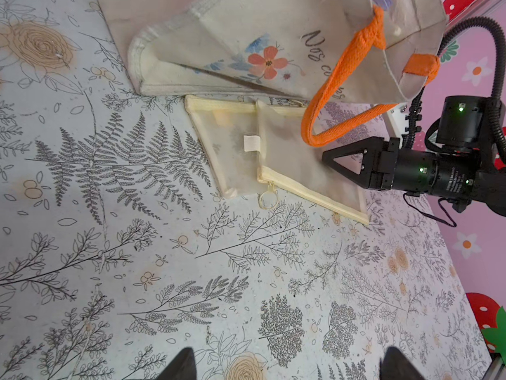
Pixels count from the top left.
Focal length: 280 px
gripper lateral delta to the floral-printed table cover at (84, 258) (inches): left: 5.9
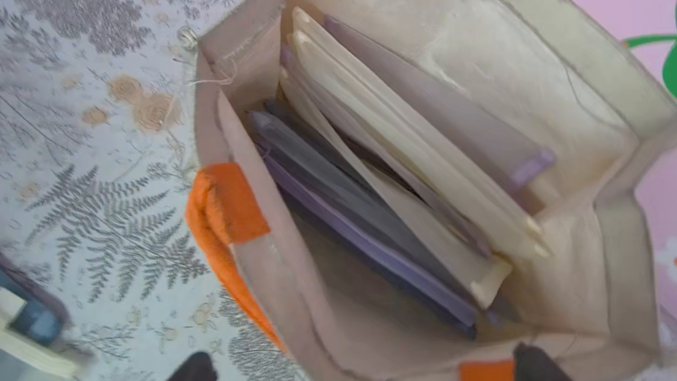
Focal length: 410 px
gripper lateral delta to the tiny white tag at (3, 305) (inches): left: 11.0
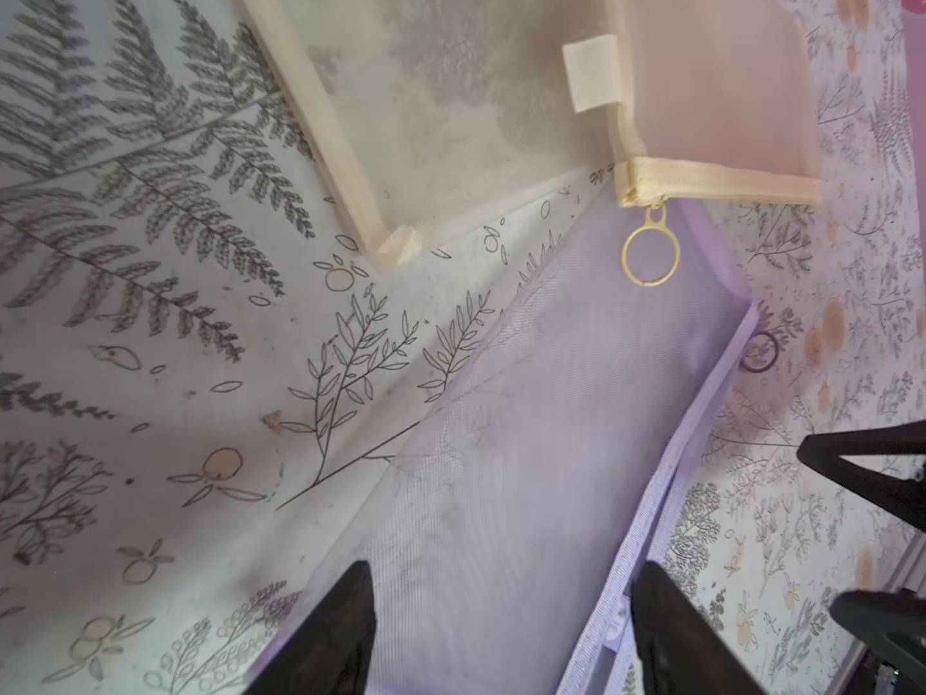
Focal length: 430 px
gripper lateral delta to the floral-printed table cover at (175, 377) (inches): left: 3.3
